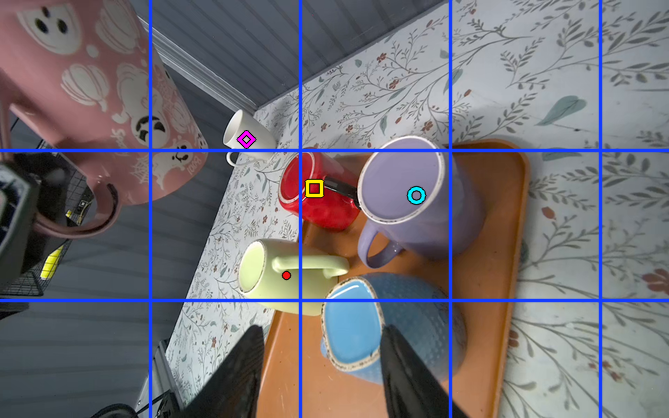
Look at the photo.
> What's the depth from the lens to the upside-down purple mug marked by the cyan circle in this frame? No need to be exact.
Looks like 169 mm.
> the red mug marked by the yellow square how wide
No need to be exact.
It's about 79 mm across.
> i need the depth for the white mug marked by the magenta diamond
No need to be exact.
512 mm.
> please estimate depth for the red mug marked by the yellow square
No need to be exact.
267 mm or so.
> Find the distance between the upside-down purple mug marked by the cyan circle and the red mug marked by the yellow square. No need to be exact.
Roughly 125 mm.
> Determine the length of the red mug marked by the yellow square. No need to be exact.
Maybe 111 mm.
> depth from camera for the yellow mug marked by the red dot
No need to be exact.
255 mm from the camera.
